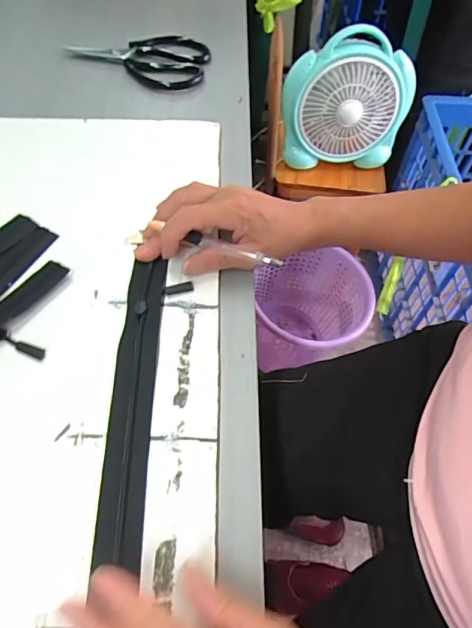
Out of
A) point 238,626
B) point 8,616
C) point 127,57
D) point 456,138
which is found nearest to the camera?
point 238,626

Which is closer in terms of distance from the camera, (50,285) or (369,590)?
(50,285)

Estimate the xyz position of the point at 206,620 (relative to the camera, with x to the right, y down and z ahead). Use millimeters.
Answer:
(-15, 158, 233)

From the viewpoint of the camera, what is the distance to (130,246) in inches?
16.15

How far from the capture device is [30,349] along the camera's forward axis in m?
0.355

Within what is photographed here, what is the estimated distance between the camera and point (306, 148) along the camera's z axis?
2.892ft

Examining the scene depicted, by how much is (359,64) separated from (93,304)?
0.666 m

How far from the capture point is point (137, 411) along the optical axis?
334 mm

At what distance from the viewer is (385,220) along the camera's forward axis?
0.406 m

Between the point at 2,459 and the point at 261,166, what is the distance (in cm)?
114.7

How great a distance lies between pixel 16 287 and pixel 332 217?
0.281 metres

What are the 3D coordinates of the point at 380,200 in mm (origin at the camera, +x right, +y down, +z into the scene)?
(134, -105, 420)

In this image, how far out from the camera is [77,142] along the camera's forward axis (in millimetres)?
526

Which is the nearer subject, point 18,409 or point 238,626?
point 238,626

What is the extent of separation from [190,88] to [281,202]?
248mm

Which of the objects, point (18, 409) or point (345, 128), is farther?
point (345, 128)

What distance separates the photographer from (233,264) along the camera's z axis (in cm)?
39.4

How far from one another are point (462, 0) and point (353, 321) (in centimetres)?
72.1

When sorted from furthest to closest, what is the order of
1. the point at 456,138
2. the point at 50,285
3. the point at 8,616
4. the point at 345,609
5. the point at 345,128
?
the point at 456,138, the point at 345,128, the point at 345,609, the point at 50,285, the point at 8,616

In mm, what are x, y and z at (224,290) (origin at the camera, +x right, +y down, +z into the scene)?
(-10, -21, 403)

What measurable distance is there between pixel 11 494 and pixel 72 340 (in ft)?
0.388

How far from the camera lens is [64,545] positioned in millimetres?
288

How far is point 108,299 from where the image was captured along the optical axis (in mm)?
385
